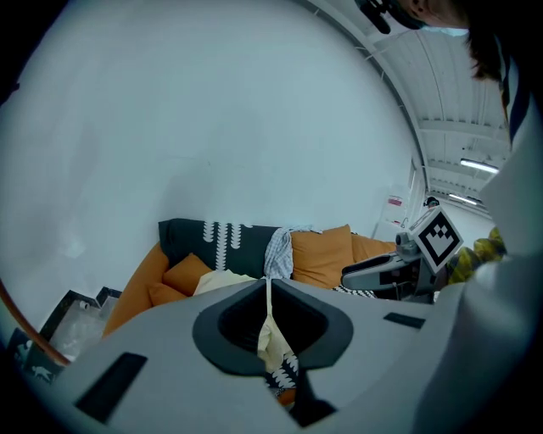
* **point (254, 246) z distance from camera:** 63 cm
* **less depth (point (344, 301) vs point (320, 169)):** point (344, 301)
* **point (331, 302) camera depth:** 6 cm
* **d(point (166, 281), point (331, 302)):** 50 cm
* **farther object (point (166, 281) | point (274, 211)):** point (274, 211)
